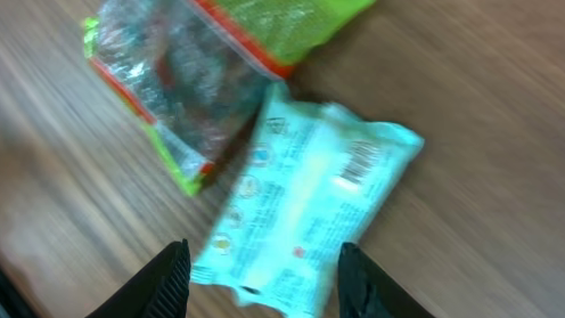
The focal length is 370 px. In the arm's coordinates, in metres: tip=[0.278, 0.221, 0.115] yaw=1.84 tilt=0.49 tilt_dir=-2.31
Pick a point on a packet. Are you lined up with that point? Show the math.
Packet: pixel (328, 159)
Going straight down, the gripper lands at: (316, 189)
Gap right in the picture: about 0.006 m
Gap up in the picture: about 0.016 m
Picture right, in the arm's axes = (cos(yaw), sin(yaw)) = (cos(1.84), sin(1.84)) = (-0.266, 0.964)
Picture up, in the arm's axes = (-sin(yaw), cos(yaw)) = (-0.964, -0.266)
Move = gap right * picture right + gap up * picture up = 0.006 * (-0.266, 0.964) + 0.016 * (-0.964, -0.266) = (-0.017, 0.002) m
New position = tip + move = (0.278, 0.221) + (-0.017, 0.002) = (0.261, 0.223) m
Length of the move = sqrt((-0.017)^2 + 0.002^2) = 0.017 m
Lined up (within 0.02 m)? 0.017 < 0.02, so yes
